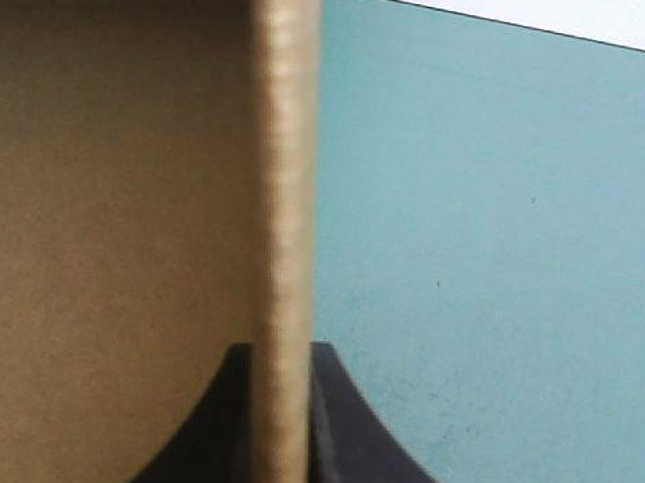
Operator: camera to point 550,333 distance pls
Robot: Estimated at 43.4 centimeters.
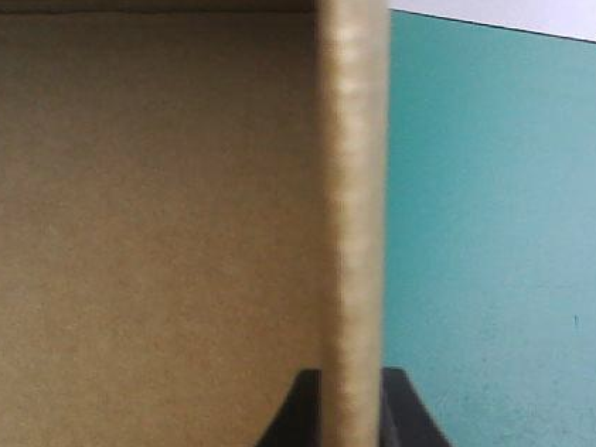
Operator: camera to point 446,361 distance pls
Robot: Estimated at 43.5 centimeters.
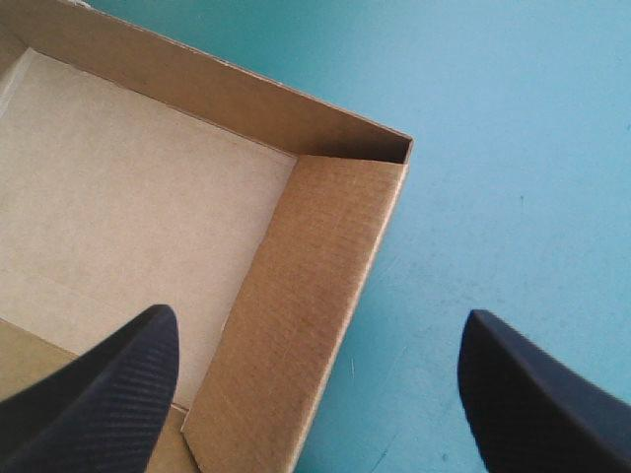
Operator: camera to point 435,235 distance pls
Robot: Estimated at 32.2 centimeters.
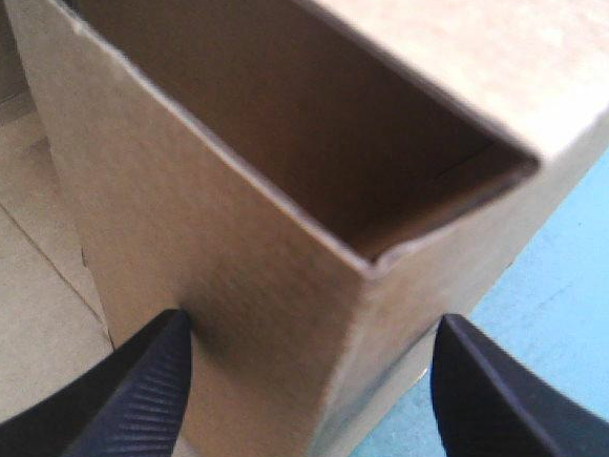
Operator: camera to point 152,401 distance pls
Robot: Estimated at 9.7 centimeters.
